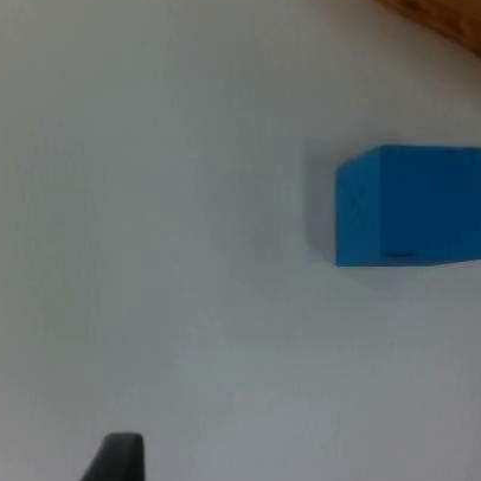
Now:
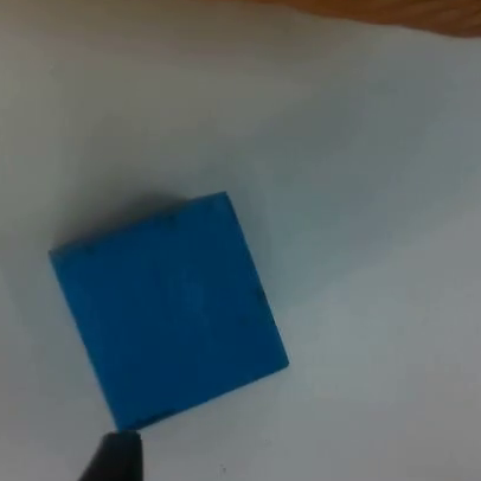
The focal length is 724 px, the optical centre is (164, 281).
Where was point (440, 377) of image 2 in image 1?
out of view
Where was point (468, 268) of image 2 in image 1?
out of view
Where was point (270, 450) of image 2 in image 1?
[425, 345]
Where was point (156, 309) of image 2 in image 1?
[425, 196]
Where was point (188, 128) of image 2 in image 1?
[438, 130]
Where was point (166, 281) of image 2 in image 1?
[435, 183]
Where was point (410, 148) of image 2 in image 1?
out of view
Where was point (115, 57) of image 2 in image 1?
[409, 75]
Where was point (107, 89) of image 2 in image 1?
[399, 91]
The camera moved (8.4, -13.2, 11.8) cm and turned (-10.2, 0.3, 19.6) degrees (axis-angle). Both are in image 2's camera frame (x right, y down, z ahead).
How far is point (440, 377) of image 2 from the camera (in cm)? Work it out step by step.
Same point in image 1: out of view, so can't triangulate
Estimated depth ≈ 25.0 cm
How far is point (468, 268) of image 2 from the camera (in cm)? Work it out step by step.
Same point in image 1: out of view, so can't triangulate
Estimated depth ≈ 25.0 cm
